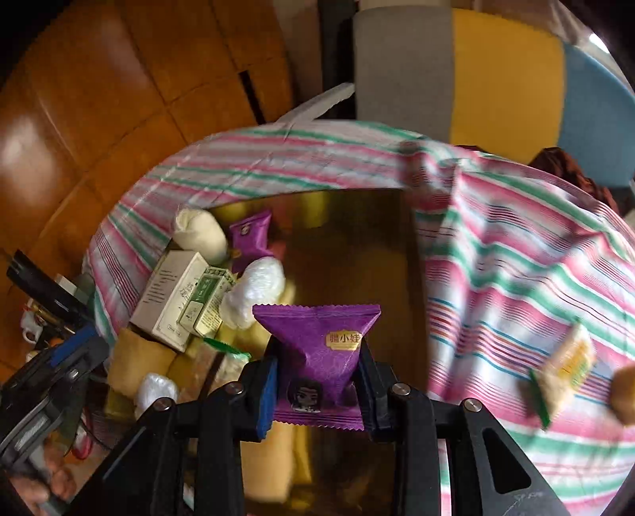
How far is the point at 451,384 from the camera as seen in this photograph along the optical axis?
0.156m

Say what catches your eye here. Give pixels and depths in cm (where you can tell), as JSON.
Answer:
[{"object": "gold tray", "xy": [349, 246], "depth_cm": 25.4}, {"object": "yellow-green packet", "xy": [564, 369]}, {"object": "green box", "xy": [203, 306], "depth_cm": 21.4}, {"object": "striped cloth", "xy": [516, 270], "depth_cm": 19.1}, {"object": "purple snack packet", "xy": [322, 349], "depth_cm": 9.3}, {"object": "white plastic wad", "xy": [254, 294], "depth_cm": 20.8}]

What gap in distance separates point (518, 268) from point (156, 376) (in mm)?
374

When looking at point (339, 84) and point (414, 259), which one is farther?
point (339, 84)

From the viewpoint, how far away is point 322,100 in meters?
0.625

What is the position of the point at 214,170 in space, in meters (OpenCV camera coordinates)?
(-0.216, -0.227, 0.451)

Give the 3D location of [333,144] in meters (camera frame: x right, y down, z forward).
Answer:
(0.030, -0.234, 0.383)

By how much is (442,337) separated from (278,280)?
0.153 m

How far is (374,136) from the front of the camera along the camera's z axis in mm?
365

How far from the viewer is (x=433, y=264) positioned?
209 mm

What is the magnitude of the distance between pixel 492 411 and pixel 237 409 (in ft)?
0.615

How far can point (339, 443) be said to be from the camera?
0.511 feet

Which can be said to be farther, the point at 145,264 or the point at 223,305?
the point at 145,264

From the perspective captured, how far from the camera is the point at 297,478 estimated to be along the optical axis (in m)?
0.144

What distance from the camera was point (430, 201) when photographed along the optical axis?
0.250 meters

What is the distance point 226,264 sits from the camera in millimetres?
280

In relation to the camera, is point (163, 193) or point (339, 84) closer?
point (163, 193)

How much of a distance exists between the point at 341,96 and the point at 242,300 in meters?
0.825
